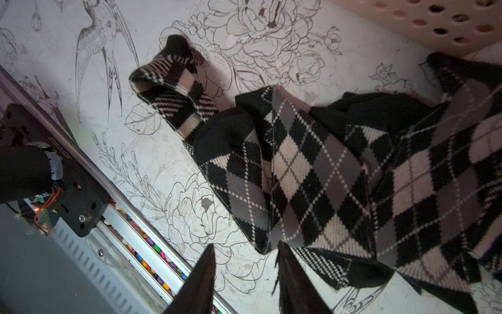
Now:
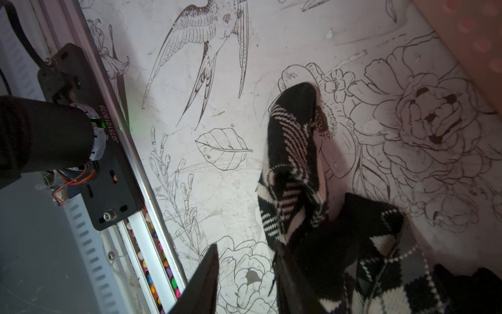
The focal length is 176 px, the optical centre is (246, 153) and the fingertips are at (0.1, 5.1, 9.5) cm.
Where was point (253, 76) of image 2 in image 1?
[142, 53]
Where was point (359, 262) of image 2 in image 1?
[260, 137]
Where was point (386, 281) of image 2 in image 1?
[278, 137]
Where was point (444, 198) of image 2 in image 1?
[297, 61]
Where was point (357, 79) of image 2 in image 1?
[206, 15]
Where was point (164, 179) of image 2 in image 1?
[116, 167]
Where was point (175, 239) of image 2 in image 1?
[142, 210]
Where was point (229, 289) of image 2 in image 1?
[195, 225]
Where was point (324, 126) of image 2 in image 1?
[202, 59]
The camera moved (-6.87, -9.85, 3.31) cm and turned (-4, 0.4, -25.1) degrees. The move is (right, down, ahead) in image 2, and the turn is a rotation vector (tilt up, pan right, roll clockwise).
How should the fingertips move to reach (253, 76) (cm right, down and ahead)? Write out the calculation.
In image 1: (142, 53)
Lens distortion: small
Without the rotation = (142, 53) rotated by (4, -0.4, 25.1) degrees = (193, -2)
Parallax in y = -2 - 76 = -78 px
Pixels from centre = -2 - 153 = -155 px
Depth = (focal length × move down - pixels from centre × move ahead) / parallax = (176 × (-9.85) - (-155) × 3.31) / (-78) = (-1733.6 - (-513.05)) / (-78) = -1220.55 / (-78) = 15.6 cm
Right of the camera ≈ 0.6 cm
Down from the camera ≈ -6.4 cm
Offset = (right, down, depth) - fingertips = (0.6, -6.4, 15.6) - (0.1, 5.1, 9.5) = (0.5, -11.5, 6.1) cm
Between the fingers? no
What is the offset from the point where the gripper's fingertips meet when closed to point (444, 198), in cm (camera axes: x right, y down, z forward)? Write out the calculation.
In image 1: (297, 61)
Lens distortion: small, but non-square pixels can throw off triangulation
Depth ≈ 13.4 cm
Right of the camera ≈ 15.2 cm
Down from the camera ≈ 3.2 cm
Offset = (right, down, depth) - fingertips = (15.2, 3.2, 13.4) - (0.1, 5.1, 9.5) = (15.1, -1.9, 3.9) cm
Between the fingers? no
